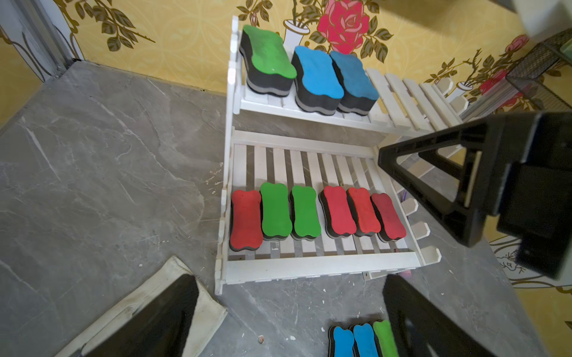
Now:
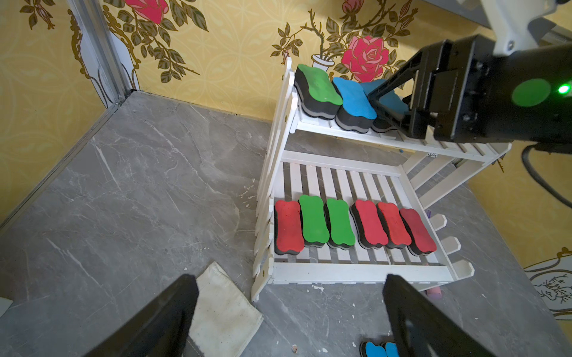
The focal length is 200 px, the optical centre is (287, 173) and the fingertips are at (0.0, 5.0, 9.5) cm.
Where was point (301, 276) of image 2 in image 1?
[258, 274]
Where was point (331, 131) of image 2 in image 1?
[283, 111]
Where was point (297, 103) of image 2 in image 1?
[235, 75]
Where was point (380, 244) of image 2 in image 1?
[348, 233]
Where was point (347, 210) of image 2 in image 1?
[315, 198]
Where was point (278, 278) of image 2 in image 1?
[230, 279]
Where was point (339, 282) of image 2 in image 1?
[302, 276]
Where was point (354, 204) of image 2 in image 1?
[323, 191]
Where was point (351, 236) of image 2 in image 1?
[317, 226]
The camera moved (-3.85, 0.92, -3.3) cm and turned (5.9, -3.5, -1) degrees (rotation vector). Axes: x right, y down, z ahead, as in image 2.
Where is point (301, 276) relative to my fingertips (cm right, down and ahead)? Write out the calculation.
Same point in image 1: (258, 274)
Lens distortion: small
Without the rotation = (258, 274) rotated by (-5.9, 3.5, 1) degrees = (267, 300)
Parallax in x = 267 - 301 = -34 px
Pixels from centre = 267 - 287 = -20 px
Depth = (focal length * move right - pixels from centre * move ahead) / parallax = (200 * (-3.85) - (-20) * (-3.3)) / (-34) = (-770 - 66) / (-34) = -836 / (-34) = 24.6 cm
Right of the camera ≈ 1.7 cm
Down from the camera ≈ 11.9 cm
From the fingertips = (right, down, depth) - fingertips = (1.7, 11.9, 24.6) - (0.0, 5.0, 9.5) = (1.7, 6.9, 15.1) cm
Would the fingertips close on that exact spot? no
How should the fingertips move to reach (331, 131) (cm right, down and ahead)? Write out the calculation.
Same point in image 1: (283, 111)
Lens distortion: small
Without the rotation = (283, 111) rotated by (-5.9, 3.5, 1) degrees = (296, 133)
Parallax in x = 296 - 331 = -35 px
Pixels from centre = 296 - 287 = 9 px
Depth = (focal length * move right - pixels from centre * move ahead) / parallax = (200 * (-3.85) - 9 * (-3.3)) / (-35) = (-770 - (-29.7)) / (-35) = -740.3 / (-35) = 21.2 cm
Right of the camera ≈ 4.7 cm
Down from the camera ≈ -4.1 cm
From the fingertips = (right, down, depth) - fingertips = (4.7, -4.1, 21.2) - (0.0, 5.0, 9.5) = (4.7, -9.1, 11.7) cm
Would the fingertips close on that exact spot? no
